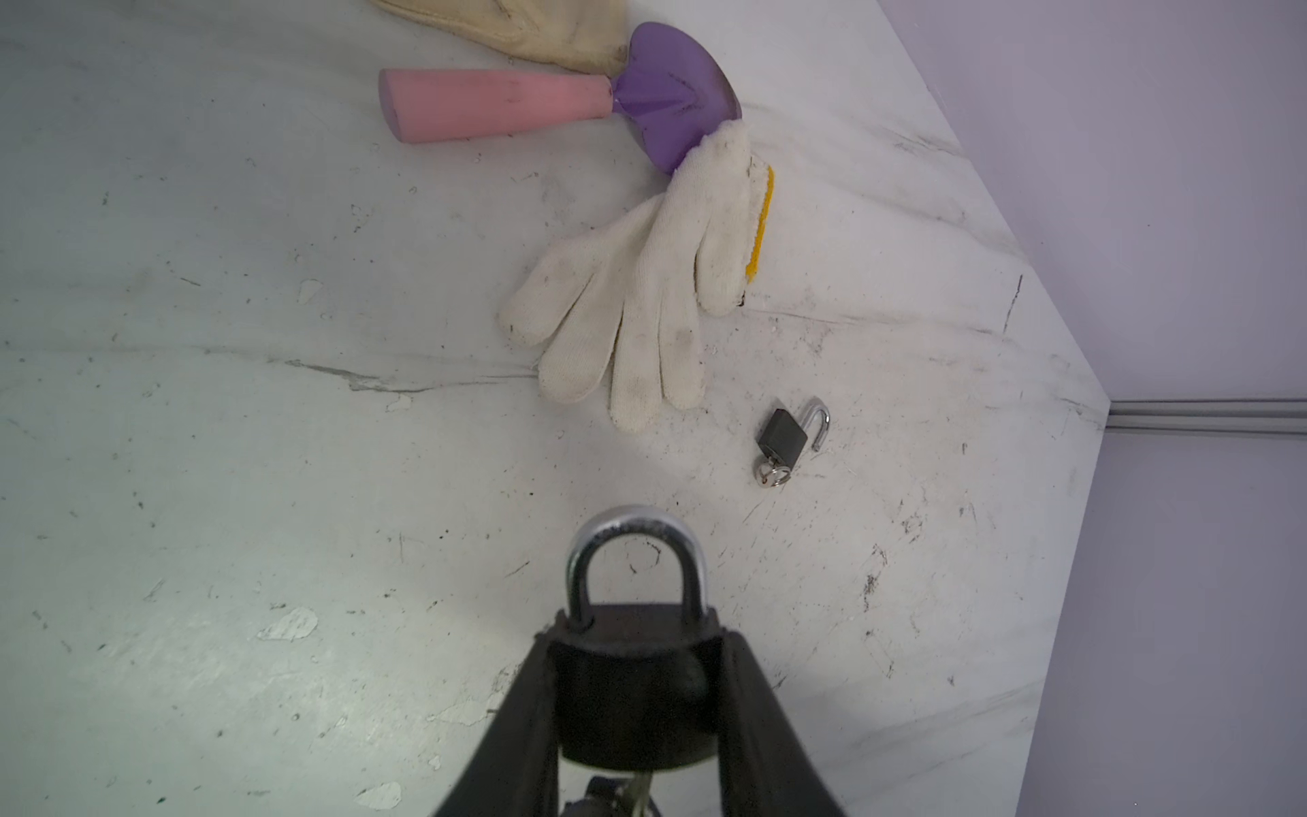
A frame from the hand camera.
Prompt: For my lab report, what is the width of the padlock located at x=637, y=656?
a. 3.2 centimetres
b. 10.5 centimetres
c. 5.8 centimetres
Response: a

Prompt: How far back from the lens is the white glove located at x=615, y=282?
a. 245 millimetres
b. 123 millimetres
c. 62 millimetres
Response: a

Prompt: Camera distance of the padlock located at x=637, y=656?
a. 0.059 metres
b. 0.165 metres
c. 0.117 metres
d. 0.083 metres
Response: d

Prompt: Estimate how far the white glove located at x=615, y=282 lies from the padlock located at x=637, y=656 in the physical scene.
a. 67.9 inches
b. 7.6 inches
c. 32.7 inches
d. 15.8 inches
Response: b

